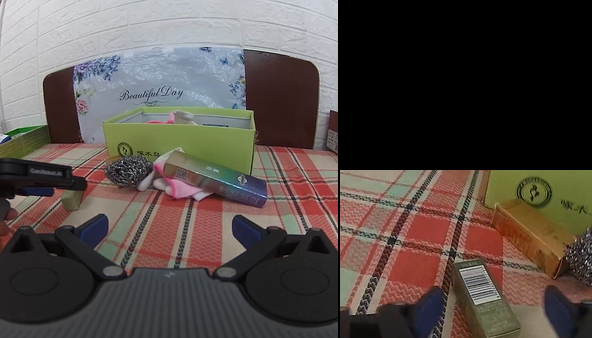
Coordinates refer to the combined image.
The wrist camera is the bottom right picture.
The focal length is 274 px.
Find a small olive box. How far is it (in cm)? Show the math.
Position in the image: (484, 306)
Opposite edges: (463, 314), (504, 296)
Span in pixels = sqrt((504 - 463)^2 + (314 - 296)^2) = 45 px
Physical span ≈ 2.8 cm
Depth = focal length * physical span / span in pixels = 274 * 2.8 / 45 = 17.0 cm
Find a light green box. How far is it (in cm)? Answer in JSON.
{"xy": [590, 195], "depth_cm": 25.5}
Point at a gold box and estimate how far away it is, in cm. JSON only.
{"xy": [534, 238], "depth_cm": 22.4}
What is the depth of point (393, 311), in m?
0.092
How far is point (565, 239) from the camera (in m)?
0.228
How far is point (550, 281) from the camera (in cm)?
21.7
